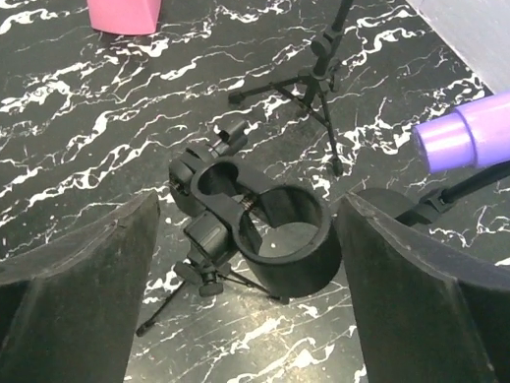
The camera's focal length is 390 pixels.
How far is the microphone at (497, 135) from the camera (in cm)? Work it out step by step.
True span ≈ 3.0 cm
Edge pixels: (486, 97), (504, 160)
Span in the image = √((504 − 486)² + (160 − 97)²) = 66 px
Distance from the camera = focal length × true span ÷ span in the image = 390 × 3.0 ÷ 66 = 17.7 cm
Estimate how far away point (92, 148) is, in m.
0.484
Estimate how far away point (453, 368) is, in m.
0.068
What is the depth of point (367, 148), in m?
0.519
